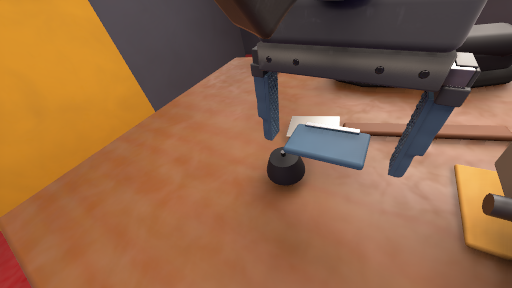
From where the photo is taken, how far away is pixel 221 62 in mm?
2953

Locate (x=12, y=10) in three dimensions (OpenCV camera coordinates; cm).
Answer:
(-156.0, -85.5, 127.8)

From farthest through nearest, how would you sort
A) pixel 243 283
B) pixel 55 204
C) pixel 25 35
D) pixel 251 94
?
1. pixel 25 35
2. pixel 251 94
3. pixel 55 204
4. pixel 243 283

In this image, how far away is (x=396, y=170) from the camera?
0.538 ft

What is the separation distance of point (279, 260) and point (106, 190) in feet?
0.959

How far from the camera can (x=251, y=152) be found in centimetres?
31.9

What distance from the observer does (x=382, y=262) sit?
176 mm

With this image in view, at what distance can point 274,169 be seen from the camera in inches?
9.52

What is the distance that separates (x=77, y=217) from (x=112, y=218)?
0.062 metres

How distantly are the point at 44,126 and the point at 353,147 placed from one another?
2.146 meters

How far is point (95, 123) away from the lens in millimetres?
1776

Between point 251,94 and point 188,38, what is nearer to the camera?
point 251,94

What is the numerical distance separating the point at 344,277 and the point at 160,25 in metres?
2.585

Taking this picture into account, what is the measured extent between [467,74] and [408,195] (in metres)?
0.156

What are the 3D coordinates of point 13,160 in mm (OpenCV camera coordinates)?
(-1710, 116, 1408)

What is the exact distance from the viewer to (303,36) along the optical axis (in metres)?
0.122

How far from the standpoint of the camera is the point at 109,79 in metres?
1.800

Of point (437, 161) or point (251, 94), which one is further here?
point (251, 94)

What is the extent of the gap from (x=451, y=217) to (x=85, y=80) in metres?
2.254

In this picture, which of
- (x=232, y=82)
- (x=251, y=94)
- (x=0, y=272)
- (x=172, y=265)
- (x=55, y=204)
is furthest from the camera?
(x=0, y=272)

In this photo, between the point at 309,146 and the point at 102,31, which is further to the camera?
the point at 102,31

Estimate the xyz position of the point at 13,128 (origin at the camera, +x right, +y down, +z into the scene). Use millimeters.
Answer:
(-1675, -107, 1379)

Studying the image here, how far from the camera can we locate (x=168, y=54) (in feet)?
7.312
